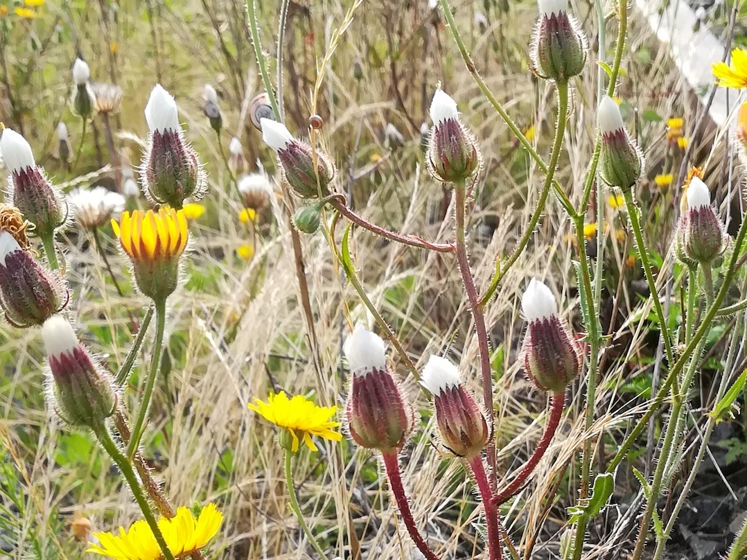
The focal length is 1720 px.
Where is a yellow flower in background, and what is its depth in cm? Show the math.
Pixel: (171, 534)
Opposite edges: (90, 551), (222, 522)
Span in the image = √((222 − 90)² + (551 − 522)²) = 135 px
Real span ≈ 2.1 cm
Depth = focal length × real span / span in the image = 1720 × 2.1 / 135 = 26.8 cm
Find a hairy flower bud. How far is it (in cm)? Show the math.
Pixel: (373, 396)
Opposite edges: (358, 326), (387, 451)
Span in the image = √((387 − 358)² + (451 − 326)²) = 128 px
Real span ≈ 1.8 cm
Depth = focal length × real span / span in the image = 1720 × 1.8 / 128 = 24.2 cm
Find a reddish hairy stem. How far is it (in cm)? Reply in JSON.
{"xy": [414, 527], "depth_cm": 24.3}
